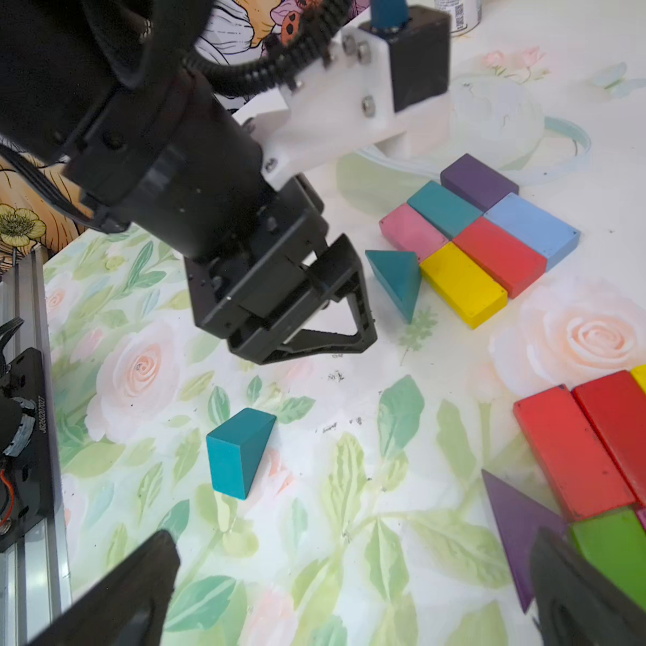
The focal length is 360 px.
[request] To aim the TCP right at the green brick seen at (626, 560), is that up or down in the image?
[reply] down
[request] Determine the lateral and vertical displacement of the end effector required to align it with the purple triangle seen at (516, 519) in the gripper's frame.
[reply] 0.075 m right, 0.056 m down
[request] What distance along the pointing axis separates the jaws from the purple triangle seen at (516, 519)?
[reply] approx. 0.052 m
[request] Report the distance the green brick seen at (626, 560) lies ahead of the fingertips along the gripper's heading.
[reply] approx. 0.039 m
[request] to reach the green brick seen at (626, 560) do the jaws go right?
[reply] yes
